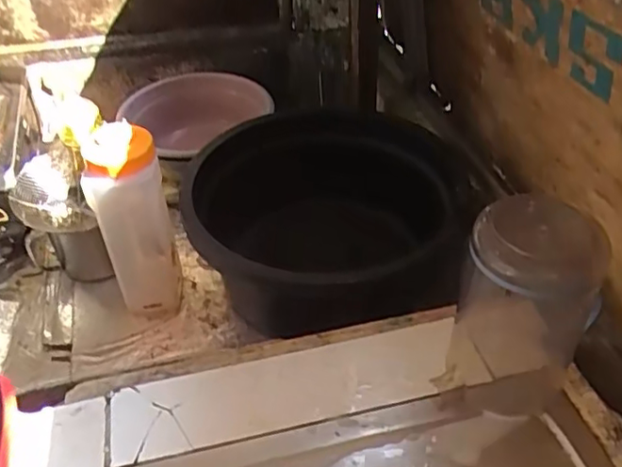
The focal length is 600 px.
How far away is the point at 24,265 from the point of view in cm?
108.6

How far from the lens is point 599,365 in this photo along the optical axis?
26.99 inches

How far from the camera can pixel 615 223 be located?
0.625 m

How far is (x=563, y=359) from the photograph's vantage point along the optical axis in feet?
2.156

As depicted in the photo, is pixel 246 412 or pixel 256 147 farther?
pixel 256 147

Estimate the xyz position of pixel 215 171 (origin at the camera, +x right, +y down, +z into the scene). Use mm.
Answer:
(-205, -132, 1296)

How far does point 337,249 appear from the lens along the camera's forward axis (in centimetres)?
124.2

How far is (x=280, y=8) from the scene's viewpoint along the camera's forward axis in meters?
1.565

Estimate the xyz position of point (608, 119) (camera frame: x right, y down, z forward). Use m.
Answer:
(0.288, -0.111, 0.586)

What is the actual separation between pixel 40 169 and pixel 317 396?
0.687 m

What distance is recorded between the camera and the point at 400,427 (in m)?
0.606

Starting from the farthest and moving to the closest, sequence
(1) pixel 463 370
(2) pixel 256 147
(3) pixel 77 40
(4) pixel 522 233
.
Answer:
(3) pixel 77 40, (2) pixel 256 147, (1) pixel 463 370, (4) pixel 522 233

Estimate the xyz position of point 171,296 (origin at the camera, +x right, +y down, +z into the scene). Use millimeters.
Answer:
(-235, 105, 1014)

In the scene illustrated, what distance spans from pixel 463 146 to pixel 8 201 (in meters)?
0.754

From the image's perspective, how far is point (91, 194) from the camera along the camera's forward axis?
32.17 inches

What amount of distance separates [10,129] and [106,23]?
0.479m

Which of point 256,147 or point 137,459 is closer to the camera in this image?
point 137,459

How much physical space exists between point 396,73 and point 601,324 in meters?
0.812

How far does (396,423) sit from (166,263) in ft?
1.740

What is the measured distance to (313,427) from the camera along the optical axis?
0.612m

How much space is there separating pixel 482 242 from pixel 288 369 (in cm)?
26.6

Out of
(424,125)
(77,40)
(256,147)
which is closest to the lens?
(424,125)

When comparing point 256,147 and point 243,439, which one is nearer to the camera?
point 243,439
